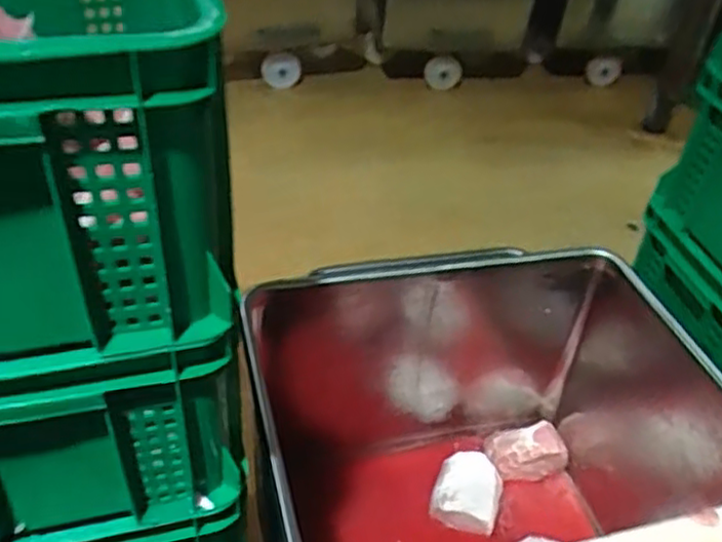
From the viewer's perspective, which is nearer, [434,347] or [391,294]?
[391,294]

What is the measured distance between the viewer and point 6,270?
19.82 inches

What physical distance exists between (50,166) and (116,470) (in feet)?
1.16

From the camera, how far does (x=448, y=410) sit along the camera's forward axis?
1.49 meters

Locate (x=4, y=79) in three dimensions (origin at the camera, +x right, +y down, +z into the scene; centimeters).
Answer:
(-20.5, -11.0, 40.7)

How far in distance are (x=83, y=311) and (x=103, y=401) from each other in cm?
8.5

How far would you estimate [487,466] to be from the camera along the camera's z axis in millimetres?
1440

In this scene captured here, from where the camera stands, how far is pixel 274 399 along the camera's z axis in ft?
4.39

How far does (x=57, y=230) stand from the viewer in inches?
19.50

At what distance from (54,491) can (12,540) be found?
68 mm

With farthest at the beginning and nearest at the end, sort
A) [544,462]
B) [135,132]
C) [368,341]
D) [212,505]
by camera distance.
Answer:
[544,462] > [368,341] > [212,505] > [135,132]

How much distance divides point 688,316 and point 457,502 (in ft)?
1.79

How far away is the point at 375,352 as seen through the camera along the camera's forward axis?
52.12 inches

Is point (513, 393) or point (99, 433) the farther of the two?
point (513, 393)

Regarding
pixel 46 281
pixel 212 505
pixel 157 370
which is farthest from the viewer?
pixel 212 505

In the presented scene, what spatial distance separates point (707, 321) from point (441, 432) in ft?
1.95

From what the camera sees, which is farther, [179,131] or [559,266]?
[559,266]

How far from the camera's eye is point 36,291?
52.2 centimetres

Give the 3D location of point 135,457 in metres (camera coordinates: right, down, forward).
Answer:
(-0.216, 0.178, 0.678)

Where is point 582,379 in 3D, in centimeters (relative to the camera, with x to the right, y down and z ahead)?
(45.6, 22.3, 146.1)

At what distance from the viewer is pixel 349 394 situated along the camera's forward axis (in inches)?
54.20

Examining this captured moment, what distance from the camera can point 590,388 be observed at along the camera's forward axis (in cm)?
146.9

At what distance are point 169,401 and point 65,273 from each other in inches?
6.43
